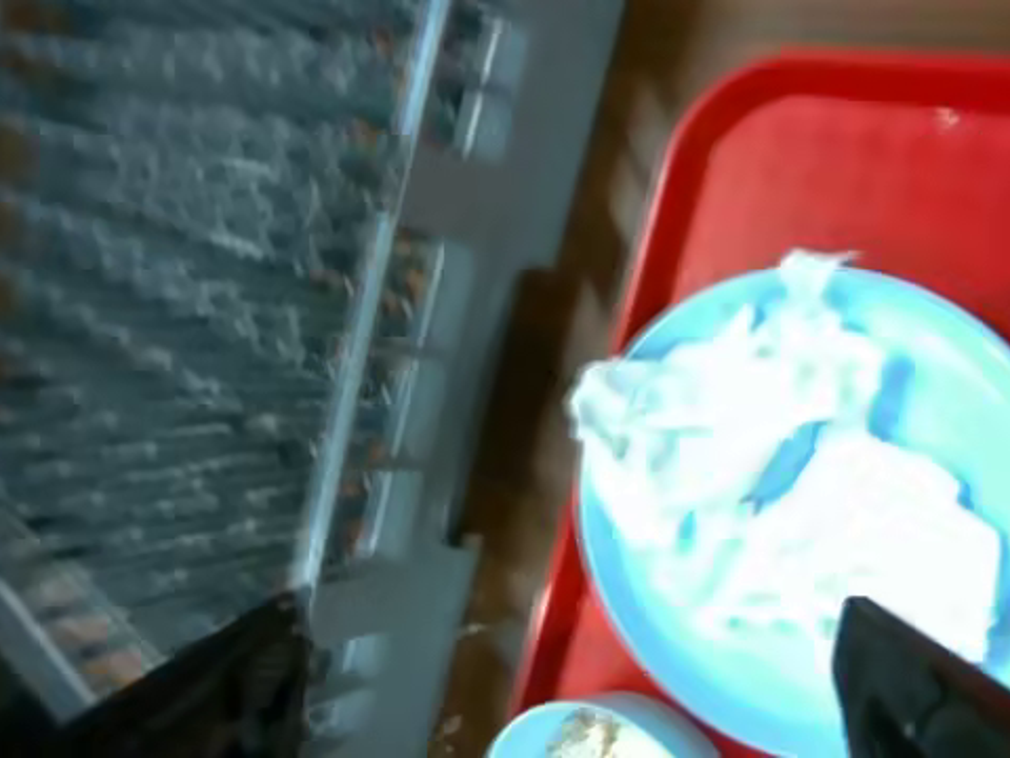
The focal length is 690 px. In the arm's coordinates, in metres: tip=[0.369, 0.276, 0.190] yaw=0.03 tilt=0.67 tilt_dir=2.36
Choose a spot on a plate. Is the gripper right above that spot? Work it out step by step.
Plate: at (657, 611)
Spot straight below the gripper: (813, 484)
Error right in the image ~ -0.066 m
Error up in the image ~ -0.059 m
Image right, in the arm's axes = (cos(yaw), sin(yaw)) = (cos(0.03), sin(0.03)) = (1.000, 0.030)
Image up, in the arm's axes = (-sin(yaw), cos(yaw)) = (-0.030, 1.000)
Move = error right * image right + error up * image up = -0.066 * (1.000, 0.030) + (-0.059) * (-0.030, 1.000) = (-0.064, -0.061) m
Goal = tip + move = (0.369, 0.276) + (-0.064, -0.061) = (0.305, 0.215) m
Length of the move = sqrt((-0.064)**2 + (-0.061)**2) = 0.088 m
Lined up (within 0.02 m)? 0.088 >= 0.02, so no
